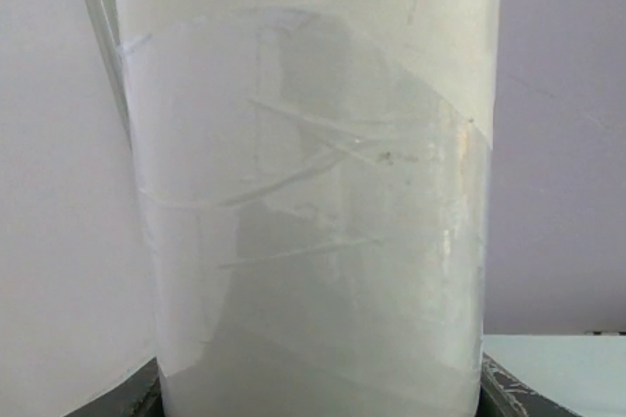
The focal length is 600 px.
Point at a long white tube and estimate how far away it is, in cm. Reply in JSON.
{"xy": [310, 46], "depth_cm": 7.3}
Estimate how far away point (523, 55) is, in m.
0.702
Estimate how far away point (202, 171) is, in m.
0.079
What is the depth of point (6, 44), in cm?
75.1
